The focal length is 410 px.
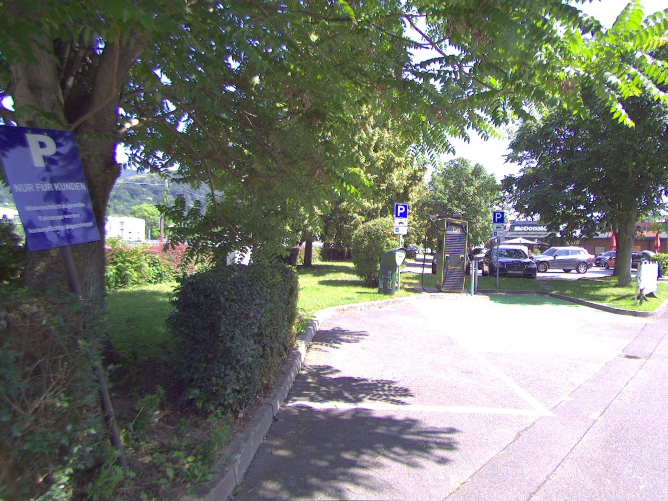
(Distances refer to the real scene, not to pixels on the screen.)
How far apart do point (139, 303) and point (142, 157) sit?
3821 millimetres

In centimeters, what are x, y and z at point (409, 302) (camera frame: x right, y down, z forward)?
(201, 131, 1078)

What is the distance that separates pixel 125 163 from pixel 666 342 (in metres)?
8.99

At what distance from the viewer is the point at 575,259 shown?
2689 cm

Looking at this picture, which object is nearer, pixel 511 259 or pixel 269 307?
pixel 269 307

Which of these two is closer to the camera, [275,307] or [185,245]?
[275,307]

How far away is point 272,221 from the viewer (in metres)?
6.64

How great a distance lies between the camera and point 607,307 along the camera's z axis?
34.5 feet

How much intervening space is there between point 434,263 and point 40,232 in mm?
11316

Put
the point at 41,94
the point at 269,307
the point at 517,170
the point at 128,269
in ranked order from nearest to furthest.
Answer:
the point at 41,94
the point at 269,307
the point at 128,269
the point at 517,170

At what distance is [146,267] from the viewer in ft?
39.1

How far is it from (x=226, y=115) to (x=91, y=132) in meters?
1.10

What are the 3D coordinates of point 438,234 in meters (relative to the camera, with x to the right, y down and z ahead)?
(3.27, -0.47, 12.68)

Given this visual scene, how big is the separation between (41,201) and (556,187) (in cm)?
1625

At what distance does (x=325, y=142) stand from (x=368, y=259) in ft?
30.4

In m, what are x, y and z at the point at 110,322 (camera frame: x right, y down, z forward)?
(-3.40, 1.07, 6.46)

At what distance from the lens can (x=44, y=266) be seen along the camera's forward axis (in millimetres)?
3110

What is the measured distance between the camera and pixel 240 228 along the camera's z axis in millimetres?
6953

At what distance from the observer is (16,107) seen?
258 centimetres

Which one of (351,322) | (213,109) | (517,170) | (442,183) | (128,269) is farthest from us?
(442,183)

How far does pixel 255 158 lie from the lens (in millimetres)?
5244

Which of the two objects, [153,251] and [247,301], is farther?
[153,251]

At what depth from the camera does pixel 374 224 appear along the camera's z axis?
42.2ft
